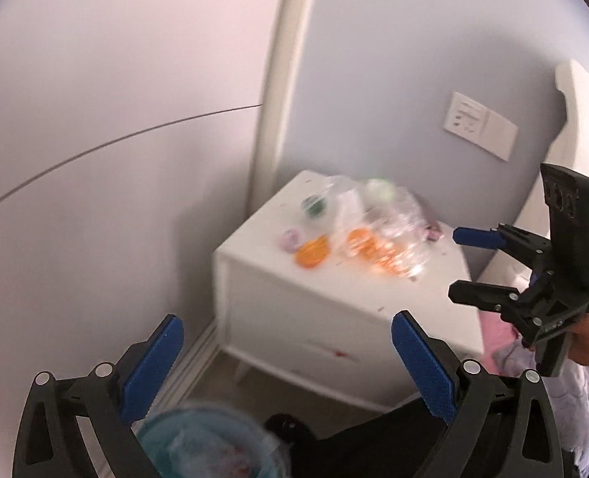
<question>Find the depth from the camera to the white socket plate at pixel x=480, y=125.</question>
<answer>36.6 centimetres</answer>
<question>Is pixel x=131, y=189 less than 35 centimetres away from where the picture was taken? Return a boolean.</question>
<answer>true</answer>
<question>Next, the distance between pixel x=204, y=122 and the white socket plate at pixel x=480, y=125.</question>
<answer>50.4 centimetres</answer>
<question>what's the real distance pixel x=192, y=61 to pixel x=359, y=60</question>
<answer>33.1 centimetres</answer>
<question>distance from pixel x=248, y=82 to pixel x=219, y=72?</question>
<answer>8.8 centimetres</answer>
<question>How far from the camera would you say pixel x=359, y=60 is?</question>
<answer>41.3 centimetres</answer>
